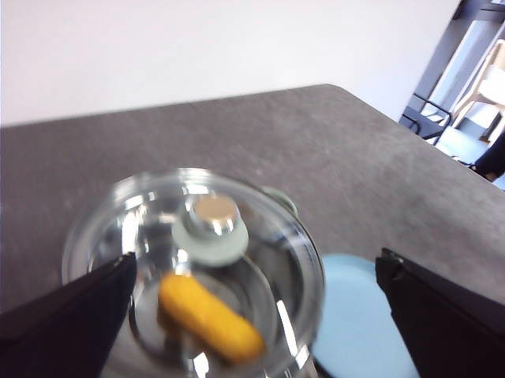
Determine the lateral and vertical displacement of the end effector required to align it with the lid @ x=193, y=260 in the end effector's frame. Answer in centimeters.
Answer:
5.9 cm to the left, 10.4 cm down
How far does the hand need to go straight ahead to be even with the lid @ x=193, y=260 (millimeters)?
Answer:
roughly 170 mm
